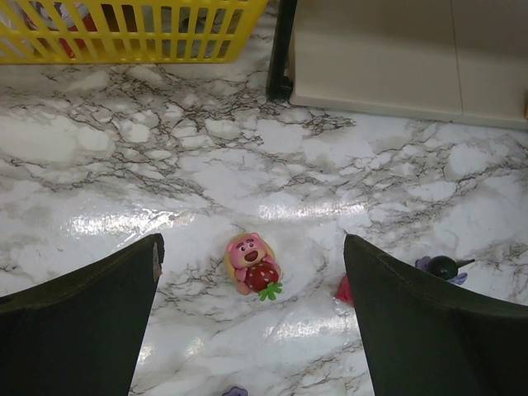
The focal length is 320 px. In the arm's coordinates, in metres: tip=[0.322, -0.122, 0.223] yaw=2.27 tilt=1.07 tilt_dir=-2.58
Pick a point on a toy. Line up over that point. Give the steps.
Toy: pixel (252, 267)
Spot straight below the gripper: (214, 252)
Error right in the picture ≈ 0.033 m
Error up in the picture ≈ -0.016 m
Picture right, in the arm's axes = (cos(yaw), sin(yaw)) = (cos(2.27), sin(2.27)) = (-0.644, 0.765)
Picture up, in the arm's axes = (-sin(yaw), cos(yaw)) = (-0.765, -0.644)
Move = error right × picture right + error up × picture up = 0.033 × (-0.644, 0.765) + (-0.016) × (-0.765, -0.644) = (-0.009, 0.036) m
Goal = tip + move = (0.322, -0.122) + (-0.009, 0.036) = (0.313, -0.086) m
Length of the move = √((-0.009)² + 0.036²) = 0.037 m
Already lined up (within 0.02 m)? 0.037 ≥ 0.02, so no
